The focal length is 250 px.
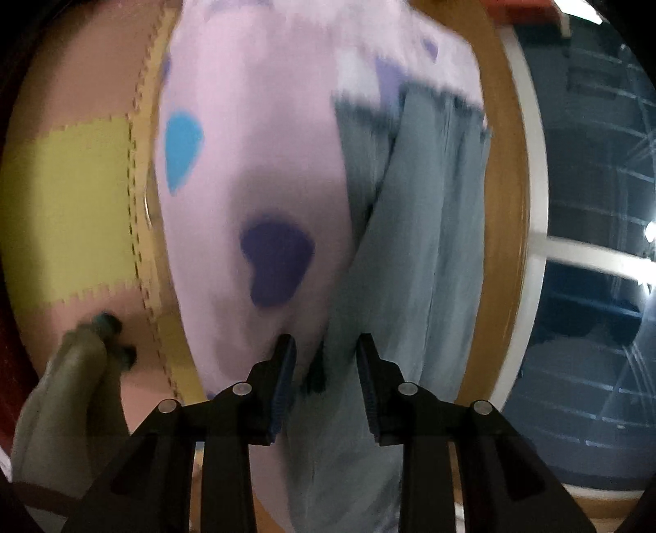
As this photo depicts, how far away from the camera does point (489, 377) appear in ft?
1.300

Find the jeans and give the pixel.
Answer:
(417, 254)
